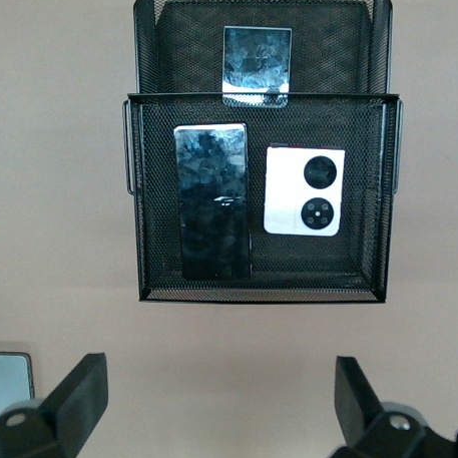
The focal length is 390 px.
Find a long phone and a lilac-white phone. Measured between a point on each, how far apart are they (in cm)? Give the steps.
Long phone: at (213, 200), depth ≈ 38.8 cm
Lilac-white phone: at (304, 189), depth ≈ 37.7 cm
Gap in the image plane ≈ 8.9 cm
Depth gap = 38.8 - 37.7 = 1.1 cm
Distance = √(gap in the image plane² + depth gap²) = √(8.9² + 1.1²) = 9.0 cm
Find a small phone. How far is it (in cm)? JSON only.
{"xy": [258, 67], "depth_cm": 41.8}
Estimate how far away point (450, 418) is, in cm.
57.4
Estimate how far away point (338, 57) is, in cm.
48.8
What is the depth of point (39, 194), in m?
0.523
